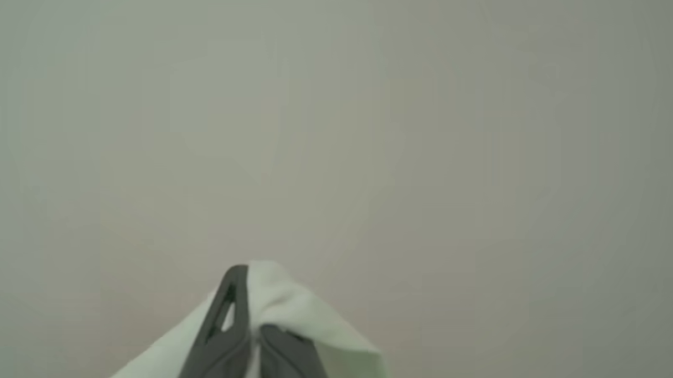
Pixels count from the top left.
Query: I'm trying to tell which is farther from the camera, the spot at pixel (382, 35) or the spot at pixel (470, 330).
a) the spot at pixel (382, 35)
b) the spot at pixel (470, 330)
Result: b
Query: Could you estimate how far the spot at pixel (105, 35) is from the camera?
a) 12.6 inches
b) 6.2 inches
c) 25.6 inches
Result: a
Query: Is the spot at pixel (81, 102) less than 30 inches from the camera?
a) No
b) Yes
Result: b
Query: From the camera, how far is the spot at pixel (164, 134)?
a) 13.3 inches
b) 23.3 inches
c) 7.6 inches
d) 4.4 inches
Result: a
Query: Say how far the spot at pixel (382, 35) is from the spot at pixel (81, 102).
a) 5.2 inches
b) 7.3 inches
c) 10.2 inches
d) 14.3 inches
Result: c
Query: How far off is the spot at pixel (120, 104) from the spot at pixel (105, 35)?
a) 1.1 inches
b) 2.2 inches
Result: b
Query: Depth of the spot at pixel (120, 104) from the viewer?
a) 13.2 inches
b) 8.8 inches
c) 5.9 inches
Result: a
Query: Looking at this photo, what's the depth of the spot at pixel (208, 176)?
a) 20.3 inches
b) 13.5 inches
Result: b
